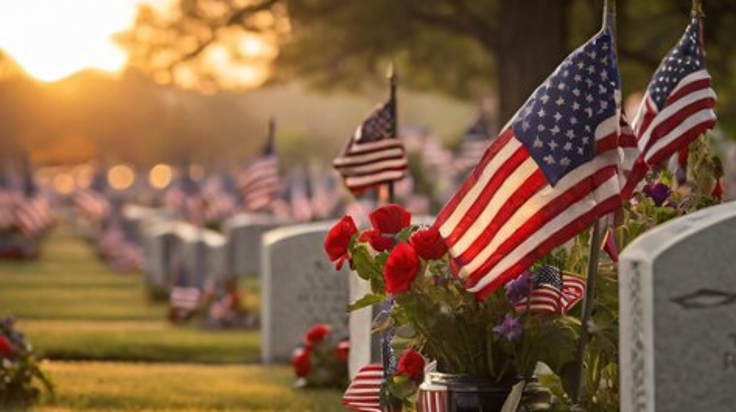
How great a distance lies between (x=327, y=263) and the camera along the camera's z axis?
20.3m

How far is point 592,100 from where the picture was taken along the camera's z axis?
10.6 m

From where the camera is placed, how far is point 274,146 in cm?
3127

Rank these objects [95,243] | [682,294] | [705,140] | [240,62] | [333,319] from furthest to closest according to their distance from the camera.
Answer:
1. [95,243]
2. [240,62]
3. [333,319]
4. [705,140]
5. [682,294]

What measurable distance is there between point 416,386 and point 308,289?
8655 mm

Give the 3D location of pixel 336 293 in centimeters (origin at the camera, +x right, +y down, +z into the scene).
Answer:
(-28, 78, 2044)

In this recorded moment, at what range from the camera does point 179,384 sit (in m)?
18.7

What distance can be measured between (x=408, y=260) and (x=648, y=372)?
5.53 feet

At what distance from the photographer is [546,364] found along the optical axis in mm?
11348

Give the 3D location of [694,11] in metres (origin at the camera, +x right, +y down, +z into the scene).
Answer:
(1.78, -1.06, 12.43)

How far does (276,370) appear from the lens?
20.6 metres

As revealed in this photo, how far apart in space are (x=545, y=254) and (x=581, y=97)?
0.76 m

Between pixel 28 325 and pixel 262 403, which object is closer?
pixel 262 403

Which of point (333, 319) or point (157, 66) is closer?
point (333, 319)

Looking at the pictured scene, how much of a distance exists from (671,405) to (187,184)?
172 ft

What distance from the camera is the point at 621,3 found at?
44467 mm

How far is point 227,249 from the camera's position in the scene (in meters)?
31.3

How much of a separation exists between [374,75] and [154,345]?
84.6 ft

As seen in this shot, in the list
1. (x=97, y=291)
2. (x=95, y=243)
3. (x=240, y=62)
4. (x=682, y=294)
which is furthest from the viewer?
(x=95, y=243)

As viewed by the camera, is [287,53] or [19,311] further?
[287,53]

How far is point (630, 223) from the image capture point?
12100mm

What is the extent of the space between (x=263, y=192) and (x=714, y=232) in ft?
76.8

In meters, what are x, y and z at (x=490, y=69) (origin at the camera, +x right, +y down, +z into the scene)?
(2.96, -3.30, 54.95)
